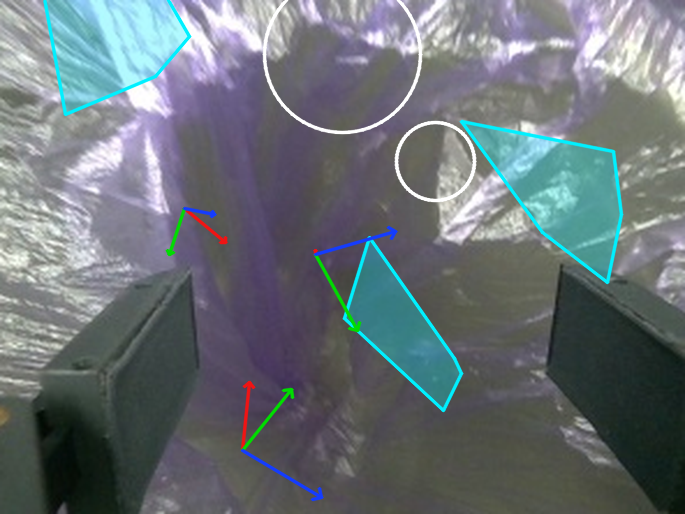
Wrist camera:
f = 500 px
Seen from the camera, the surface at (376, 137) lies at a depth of 12.0 centimeters.
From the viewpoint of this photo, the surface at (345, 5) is 10.1 centimeters away.
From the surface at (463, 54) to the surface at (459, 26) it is 0.6 centimeters.
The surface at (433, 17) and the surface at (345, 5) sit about 1.8 centimeters from each other.
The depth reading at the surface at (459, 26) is 10.1 centimeters.
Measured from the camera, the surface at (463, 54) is 10.1 centimeters away.
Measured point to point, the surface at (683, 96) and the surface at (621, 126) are 1.1 centimeters apart.
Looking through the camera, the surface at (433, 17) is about 10.1 centimeters away.
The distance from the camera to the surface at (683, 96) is 9.2 centimeters.
